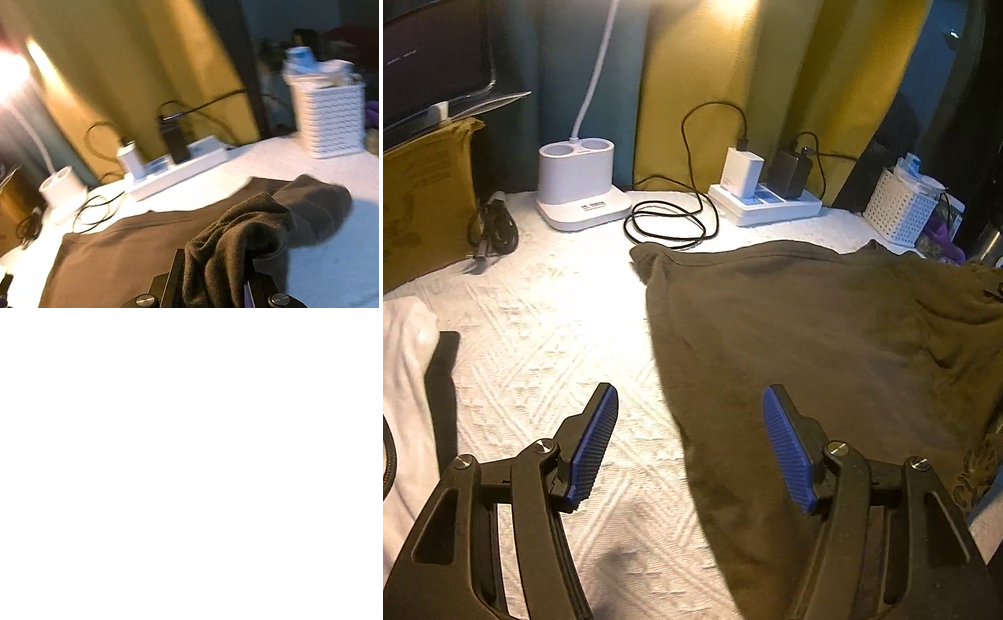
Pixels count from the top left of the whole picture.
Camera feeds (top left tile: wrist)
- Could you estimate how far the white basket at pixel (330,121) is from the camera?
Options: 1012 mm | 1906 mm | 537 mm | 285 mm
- 285 mm
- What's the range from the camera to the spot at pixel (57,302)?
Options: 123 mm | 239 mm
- 239 mm
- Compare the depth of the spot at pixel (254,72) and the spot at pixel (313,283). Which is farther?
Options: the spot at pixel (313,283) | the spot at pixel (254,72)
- the spot at pixel (254,72)
